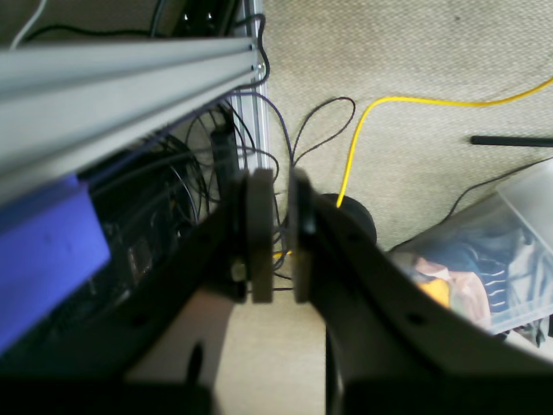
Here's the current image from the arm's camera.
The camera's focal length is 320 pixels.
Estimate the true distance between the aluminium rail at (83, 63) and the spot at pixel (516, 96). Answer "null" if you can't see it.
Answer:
65.6 centimetres
